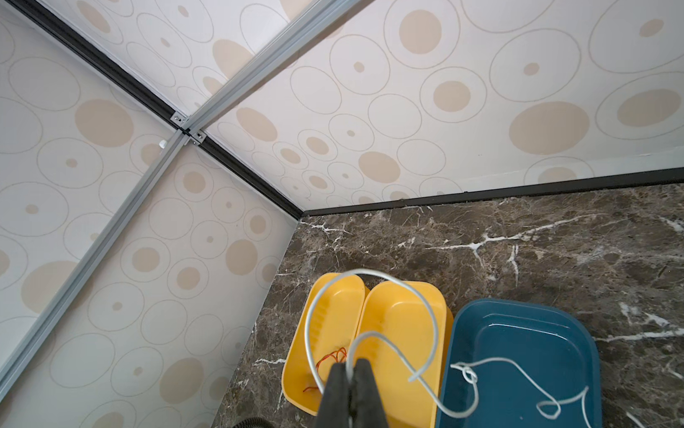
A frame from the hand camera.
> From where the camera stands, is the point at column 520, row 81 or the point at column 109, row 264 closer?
the point at column 520, row 81
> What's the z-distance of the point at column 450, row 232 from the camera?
56.4 centimeters
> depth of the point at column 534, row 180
51.2 centimeters
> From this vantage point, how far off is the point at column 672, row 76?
31.4 centimeters
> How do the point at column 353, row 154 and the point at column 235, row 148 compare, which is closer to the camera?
the point at column 353, row 154
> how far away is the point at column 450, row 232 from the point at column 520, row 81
27.7 centimeters
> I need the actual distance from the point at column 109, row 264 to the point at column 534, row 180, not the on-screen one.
92.8 centimeters
